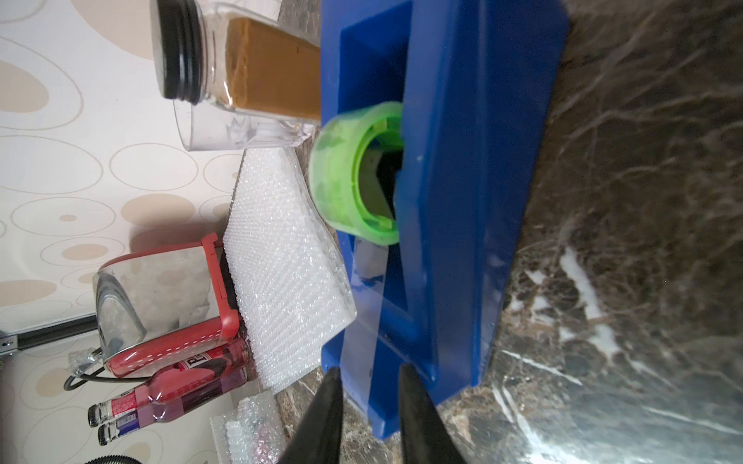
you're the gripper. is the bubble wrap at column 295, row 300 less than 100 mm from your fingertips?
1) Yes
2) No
2)
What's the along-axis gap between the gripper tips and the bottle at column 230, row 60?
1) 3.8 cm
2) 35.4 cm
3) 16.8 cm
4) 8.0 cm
4)
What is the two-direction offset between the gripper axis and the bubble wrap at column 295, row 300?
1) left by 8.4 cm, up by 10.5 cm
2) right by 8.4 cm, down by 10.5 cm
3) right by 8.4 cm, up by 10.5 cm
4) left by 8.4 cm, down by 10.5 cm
4)
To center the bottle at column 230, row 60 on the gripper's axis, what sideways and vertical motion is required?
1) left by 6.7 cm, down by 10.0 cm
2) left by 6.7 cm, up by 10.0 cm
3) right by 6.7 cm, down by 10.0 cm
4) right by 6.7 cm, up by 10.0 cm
2)
